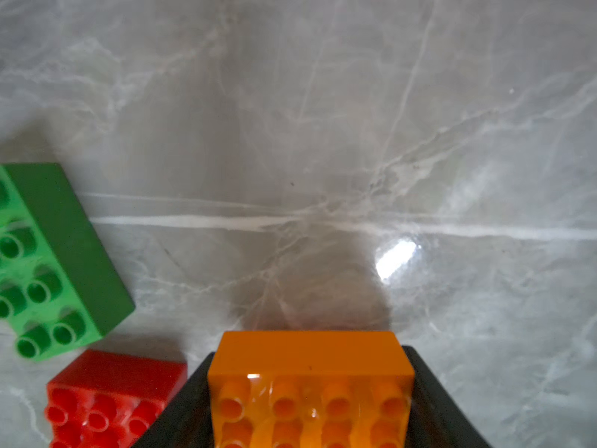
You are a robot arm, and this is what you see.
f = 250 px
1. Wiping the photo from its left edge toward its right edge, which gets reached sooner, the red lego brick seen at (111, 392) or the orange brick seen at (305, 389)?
the red lego brick
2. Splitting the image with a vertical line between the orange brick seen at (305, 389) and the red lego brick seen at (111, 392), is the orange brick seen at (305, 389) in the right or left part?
right
